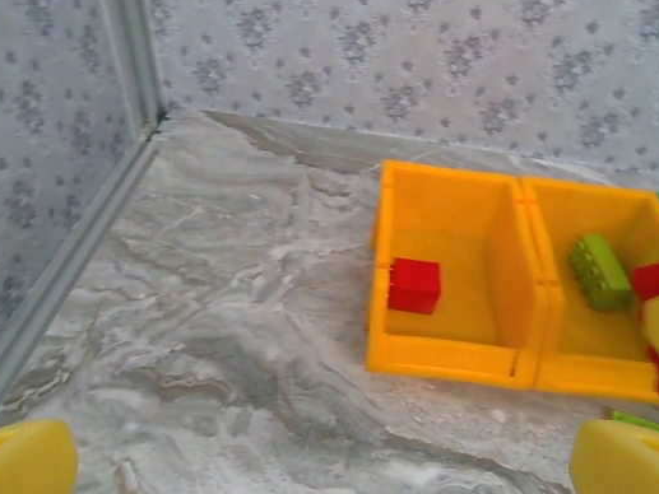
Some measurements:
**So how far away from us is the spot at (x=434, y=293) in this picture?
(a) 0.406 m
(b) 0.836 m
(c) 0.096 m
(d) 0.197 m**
(a) 0.406 m

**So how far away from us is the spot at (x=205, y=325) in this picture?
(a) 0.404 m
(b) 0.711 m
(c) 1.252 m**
(a) 0.404 m

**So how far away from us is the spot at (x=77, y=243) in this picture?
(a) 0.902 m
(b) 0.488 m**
(b) 0.488 m

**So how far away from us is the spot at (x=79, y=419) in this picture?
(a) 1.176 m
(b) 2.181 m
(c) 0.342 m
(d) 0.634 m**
(c) 0.342 m

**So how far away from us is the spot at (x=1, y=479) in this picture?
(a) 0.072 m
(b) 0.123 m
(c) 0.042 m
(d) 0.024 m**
(a) 0.072 m

